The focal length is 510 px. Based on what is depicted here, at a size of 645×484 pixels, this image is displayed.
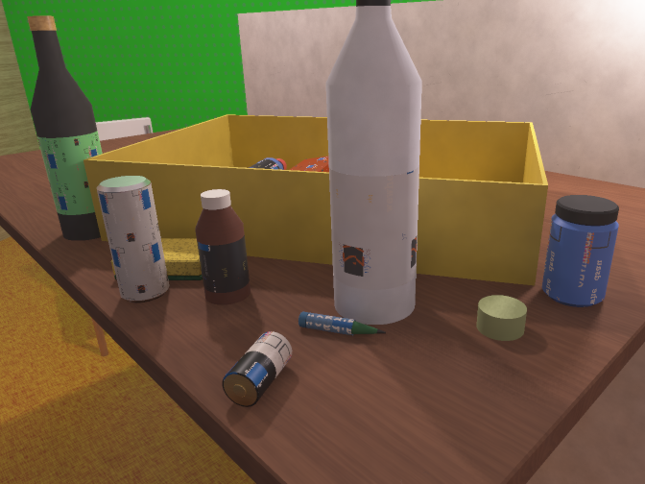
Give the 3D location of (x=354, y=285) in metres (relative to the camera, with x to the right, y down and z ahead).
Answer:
(0.032, 0.043, 0.502)

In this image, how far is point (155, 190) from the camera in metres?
0.695

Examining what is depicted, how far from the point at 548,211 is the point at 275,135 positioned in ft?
1.787

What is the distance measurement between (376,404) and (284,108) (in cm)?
134.8

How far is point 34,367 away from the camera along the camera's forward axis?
2039 mm

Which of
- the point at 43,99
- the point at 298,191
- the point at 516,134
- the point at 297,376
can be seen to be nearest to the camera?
the point at 297,376

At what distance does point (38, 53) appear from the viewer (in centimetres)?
68.8

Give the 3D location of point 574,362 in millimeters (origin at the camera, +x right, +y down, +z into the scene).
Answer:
(224, 107, 437)

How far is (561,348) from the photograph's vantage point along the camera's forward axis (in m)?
0.458

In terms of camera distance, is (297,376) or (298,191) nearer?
(297,376)

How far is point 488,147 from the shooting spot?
0.908 meters

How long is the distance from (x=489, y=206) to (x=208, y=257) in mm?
312

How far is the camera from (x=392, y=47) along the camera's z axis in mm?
429

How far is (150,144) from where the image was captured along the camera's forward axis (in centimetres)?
83.6

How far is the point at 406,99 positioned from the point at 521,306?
0.228 m

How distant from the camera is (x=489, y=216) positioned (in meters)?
0.558

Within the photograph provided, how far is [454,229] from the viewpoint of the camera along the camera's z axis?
1.895 ft

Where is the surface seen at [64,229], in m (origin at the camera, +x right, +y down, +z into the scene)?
(-0.375, -0.019, 0.764)

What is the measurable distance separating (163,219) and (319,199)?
0.761 feet

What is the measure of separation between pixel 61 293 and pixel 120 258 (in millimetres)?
2335

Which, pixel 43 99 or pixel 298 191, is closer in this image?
pixel 298 191

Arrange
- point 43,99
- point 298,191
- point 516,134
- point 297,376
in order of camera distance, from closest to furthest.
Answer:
point 297,376, point 298,191, point 43,99, point 516,134

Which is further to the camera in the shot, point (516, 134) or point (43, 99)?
point (516, 134)
